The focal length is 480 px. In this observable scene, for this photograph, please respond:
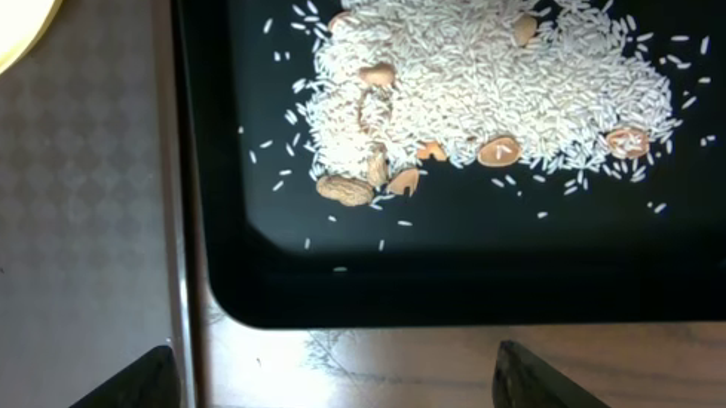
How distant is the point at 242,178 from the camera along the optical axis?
236mm

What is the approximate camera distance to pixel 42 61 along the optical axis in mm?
221

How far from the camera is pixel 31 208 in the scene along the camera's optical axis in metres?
0.237

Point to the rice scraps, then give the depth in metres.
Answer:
(480, 79), 0.223 metres

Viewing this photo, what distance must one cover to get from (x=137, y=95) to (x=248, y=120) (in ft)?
0.181

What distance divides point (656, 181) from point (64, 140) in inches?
11.46

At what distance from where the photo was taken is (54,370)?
0.257 meters

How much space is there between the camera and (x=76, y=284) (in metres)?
0.246

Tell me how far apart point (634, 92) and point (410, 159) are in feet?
0.348

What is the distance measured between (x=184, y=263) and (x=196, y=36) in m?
0.111

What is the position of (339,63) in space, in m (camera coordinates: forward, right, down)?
(0.221, -0.011, -0.065)

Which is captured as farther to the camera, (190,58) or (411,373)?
(411,373)

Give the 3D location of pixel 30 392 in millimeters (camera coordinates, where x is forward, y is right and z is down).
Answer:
(260, -191, 109)

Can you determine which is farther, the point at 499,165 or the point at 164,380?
the point at 499,165

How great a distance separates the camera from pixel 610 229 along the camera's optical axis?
247 mm

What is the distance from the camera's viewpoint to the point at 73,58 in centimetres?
22.1

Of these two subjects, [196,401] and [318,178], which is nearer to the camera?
[318,178]

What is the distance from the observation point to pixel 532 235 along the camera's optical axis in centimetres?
24.7
